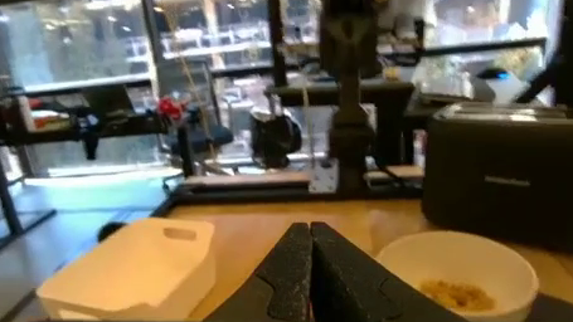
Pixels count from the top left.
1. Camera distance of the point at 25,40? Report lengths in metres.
Approximately 3.556 m.
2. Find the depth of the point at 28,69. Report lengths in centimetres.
Approximately 365.1 cm.
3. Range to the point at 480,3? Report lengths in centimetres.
Approximately 332.5 cm.
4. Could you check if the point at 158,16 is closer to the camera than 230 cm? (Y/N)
N.
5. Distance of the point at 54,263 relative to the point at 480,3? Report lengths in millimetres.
Approximately 3647 mm.
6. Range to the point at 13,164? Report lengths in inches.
Approximately 153.6 in.
